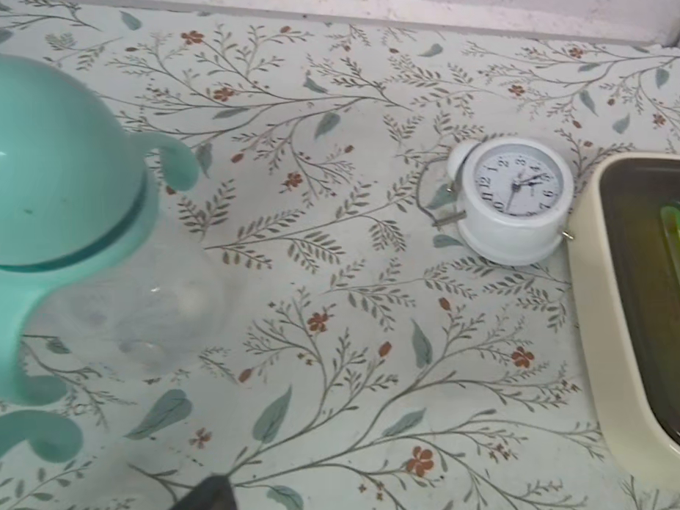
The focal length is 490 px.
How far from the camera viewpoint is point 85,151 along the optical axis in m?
0.210

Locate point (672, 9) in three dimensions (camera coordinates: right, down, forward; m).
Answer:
(0.362, -0.255, 0.460)

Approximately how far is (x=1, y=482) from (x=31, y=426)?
0.367 ft

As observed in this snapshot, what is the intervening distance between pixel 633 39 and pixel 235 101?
1.407ft

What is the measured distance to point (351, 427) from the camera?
1.014 ft

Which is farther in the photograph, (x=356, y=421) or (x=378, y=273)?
(x=378, y=273)

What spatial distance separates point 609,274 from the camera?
0.267 meters

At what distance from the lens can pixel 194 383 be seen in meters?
0.333

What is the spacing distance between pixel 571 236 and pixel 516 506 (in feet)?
0.558

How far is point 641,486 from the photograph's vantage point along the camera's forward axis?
271 millimetres

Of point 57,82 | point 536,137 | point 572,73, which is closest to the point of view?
point 57,82

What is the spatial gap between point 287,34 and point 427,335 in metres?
0.317

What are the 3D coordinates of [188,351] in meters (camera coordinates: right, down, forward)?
(-0.087, 0.054, 0.342)

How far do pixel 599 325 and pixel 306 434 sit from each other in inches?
7.34

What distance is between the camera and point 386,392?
1.040 feet

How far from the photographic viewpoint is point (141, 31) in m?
0.504

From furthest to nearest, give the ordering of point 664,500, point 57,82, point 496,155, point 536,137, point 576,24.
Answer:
point 576,24 > point 536,137 > point 496,155 > point 664,500 > point 57,82

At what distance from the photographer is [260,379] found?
1.083ft

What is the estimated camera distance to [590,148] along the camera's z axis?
1.314 feet

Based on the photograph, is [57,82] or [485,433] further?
[485,433]

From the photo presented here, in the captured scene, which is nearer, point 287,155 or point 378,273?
point 378,273

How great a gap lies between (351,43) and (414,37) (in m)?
0.064

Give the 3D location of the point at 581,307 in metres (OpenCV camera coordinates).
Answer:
(0.162, 0.034, 0.308)
